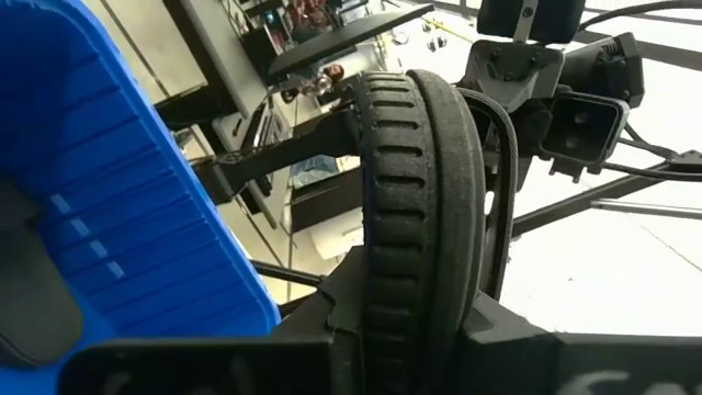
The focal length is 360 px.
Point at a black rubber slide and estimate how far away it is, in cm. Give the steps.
Pixel: (422, 166)
Edges: (364, 233), (483, 231)
Apparent size = √((483 − 364)² + (233 − 231)²) = 119 px
Physical size ≈ 2.3 cm
Depth = focal length × physical size / apparent size = 360 × 2.3 / 119 = 7.0 cm
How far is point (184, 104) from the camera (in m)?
0.881
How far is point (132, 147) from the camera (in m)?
0.367
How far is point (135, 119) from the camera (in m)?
0.357
